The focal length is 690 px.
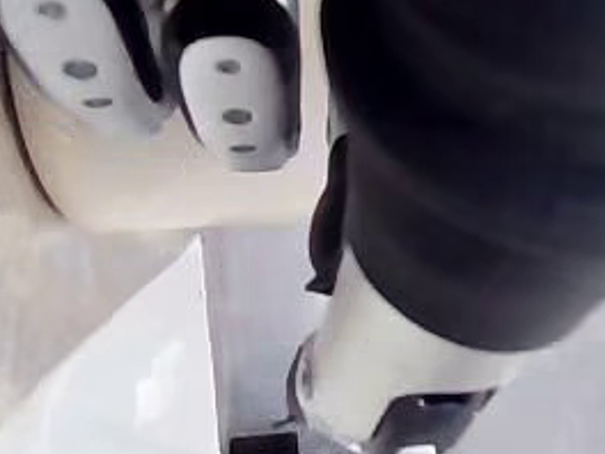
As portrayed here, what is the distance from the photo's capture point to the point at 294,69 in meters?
0.106

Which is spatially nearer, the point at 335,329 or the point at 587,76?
the point at 587,76

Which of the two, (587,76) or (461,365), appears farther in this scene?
(461,365)

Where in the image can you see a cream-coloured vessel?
[115, 186]

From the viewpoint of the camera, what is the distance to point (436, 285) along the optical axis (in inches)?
3.08

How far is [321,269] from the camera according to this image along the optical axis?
0.110m

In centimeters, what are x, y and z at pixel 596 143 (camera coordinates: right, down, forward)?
(2.7, -0.8, 6.1)

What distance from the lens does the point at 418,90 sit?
6.5cm

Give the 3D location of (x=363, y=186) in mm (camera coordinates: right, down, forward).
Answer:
(7, -4, 77)

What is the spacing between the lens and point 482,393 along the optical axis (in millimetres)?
103

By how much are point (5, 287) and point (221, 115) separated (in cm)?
9.8

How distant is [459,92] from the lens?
0.063 m

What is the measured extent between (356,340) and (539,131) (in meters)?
0.045

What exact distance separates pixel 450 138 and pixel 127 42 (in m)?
0.071

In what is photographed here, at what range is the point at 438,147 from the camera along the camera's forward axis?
6.5 centimetres

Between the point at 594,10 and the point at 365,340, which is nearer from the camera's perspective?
the point at 594,10

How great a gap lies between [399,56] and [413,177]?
0.012m

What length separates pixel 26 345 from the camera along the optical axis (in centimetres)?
19.8
